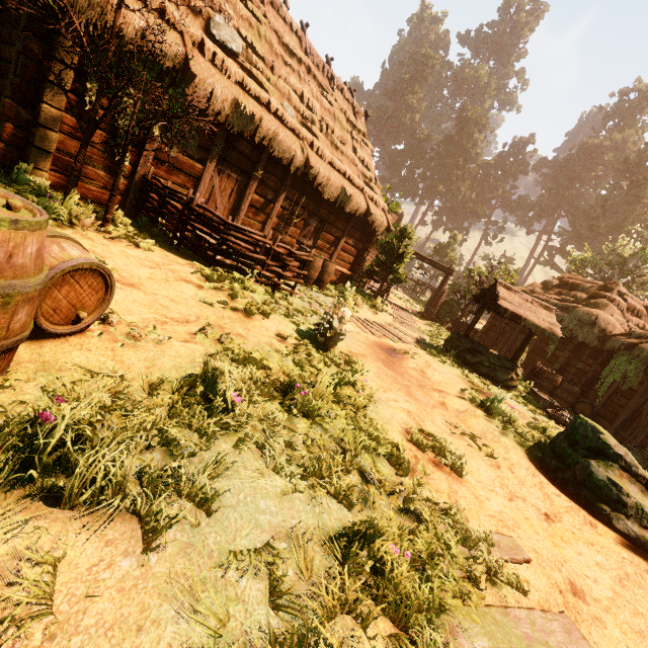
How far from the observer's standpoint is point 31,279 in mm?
1785

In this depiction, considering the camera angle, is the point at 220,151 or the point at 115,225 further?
the point at 220,151

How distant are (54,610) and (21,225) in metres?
1.68

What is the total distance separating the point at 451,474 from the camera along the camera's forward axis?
373 centimetres

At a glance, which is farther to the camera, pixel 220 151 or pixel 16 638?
pixel 220 151

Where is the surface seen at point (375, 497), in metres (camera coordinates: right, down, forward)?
(0.42, 1.41, 2.64)

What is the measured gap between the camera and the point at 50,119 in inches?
226

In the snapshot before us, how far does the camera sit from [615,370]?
13.6 m

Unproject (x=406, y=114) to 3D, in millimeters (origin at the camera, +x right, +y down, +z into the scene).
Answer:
(14302, -36238, 56156)

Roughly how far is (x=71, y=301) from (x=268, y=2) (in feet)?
42.4

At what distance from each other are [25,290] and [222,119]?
7.54 meters

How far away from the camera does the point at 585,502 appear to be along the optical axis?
14.8ft

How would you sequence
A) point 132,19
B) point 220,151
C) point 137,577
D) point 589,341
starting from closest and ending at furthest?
1. point 137,577
2. point 132,19
3. point 220,151
4. point 589,341

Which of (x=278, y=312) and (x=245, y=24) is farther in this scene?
(x=245, y=24)

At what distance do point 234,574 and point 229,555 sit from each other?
8 centimetres

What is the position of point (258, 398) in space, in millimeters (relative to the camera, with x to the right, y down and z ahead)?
(-567, 646, 2814)

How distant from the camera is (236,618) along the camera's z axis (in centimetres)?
134

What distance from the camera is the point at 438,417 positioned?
529cm

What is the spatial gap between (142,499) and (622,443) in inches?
611

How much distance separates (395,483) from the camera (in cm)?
296

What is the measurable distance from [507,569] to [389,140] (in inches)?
2809

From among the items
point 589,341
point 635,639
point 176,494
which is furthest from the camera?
point 589,341

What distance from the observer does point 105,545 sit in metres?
1.37
